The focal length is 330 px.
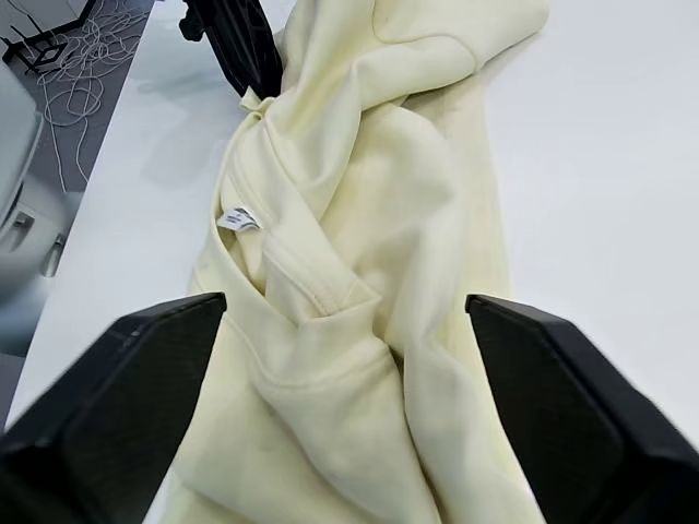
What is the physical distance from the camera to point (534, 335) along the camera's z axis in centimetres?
6.5

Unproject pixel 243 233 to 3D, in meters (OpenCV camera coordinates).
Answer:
(-0.044, -0.020, 0.138)

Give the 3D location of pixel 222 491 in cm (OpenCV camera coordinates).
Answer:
(-4.1, 6.8, 10.6)

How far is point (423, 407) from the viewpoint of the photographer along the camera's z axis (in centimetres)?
9.5

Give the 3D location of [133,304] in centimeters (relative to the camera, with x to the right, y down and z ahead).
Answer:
(-10.3, 1.1, 15.9)

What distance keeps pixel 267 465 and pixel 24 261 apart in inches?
6.97

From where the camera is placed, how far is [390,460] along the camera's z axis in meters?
0.094

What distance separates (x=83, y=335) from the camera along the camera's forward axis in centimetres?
15.8

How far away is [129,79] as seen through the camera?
0.251m

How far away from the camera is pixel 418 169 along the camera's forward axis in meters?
0.133

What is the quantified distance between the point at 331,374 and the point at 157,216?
14.2 cm

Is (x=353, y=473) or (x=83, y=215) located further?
(x=83, y=215)

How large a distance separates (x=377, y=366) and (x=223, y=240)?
3.37 inches

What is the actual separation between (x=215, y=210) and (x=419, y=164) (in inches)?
3.53

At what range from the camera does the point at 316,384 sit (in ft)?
0.328

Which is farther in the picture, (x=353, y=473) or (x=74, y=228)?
(x=74, y=228)

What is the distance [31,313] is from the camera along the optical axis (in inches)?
7.22

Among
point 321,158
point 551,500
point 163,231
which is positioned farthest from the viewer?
point 163,231

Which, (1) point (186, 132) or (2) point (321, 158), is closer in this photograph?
(2) point (321, 158)

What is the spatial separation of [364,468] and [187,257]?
0.127 metres

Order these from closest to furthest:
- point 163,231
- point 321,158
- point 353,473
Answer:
point 353,473
point 321,158
point 163,231

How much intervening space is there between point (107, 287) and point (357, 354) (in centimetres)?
14.0

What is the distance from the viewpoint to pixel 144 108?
8.98 inches
